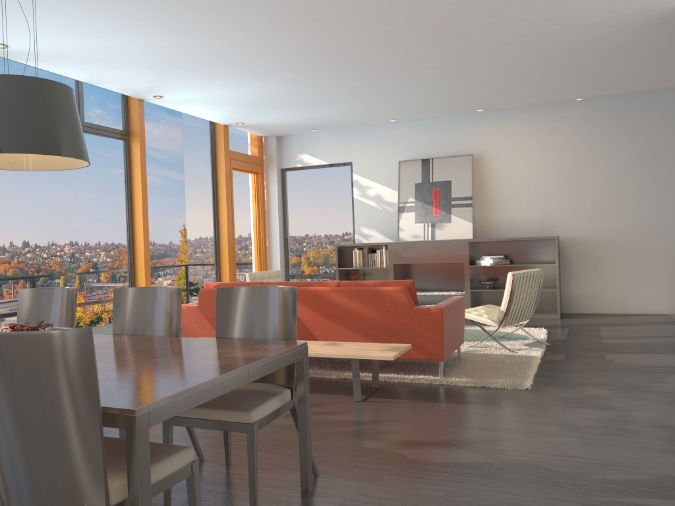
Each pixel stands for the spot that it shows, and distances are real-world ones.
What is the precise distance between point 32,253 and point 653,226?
8053 mm

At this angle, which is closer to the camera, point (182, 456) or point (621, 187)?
point (182, 456)

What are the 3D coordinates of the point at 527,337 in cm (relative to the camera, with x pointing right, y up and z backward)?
(214, -100, -657)

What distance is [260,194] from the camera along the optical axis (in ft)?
34.3

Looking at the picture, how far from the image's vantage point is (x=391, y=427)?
369 cm

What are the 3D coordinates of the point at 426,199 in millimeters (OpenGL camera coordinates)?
(1415, 766, -9331)

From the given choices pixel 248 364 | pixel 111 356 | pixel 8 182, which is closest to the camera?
pixel 248 364

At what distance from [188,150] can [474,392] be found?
606 cm

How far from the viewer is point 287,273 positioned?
1065 cm

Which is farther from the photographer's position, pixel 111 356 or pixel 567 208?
pixel 567 208

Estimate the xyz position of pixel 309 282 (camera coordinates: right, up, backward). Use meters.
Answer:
(-0.25, -0.30, -5.17)

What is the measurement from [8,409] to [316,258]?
348 inches

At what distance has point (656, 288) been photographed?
8.33 metres

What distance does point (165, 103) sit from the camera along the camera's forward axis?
309 inches

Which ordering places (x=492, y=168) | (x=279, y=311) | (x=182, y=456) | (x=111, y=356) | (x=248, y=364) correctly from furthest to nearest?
1. (x=492, y=168)
2. (x=279, y=311)
3. (x=111, y=356)
4. (x=248, y=364)
5. (x=182, y=456)

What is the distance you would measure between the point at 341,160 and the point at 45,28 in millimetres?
5711

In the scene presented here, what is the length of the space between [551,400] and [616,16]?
139 inches

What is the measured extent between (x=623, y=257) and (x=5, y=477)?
8516mm

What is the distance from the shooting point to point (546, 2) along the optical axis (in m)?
4.93

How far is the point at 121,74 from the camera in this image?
6.50 meters

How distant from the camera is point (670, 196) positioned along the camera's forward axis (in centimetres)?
824

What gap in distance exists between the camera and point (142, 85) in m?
6.97

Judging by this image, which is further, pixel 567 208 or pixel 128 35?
pixel 567 208
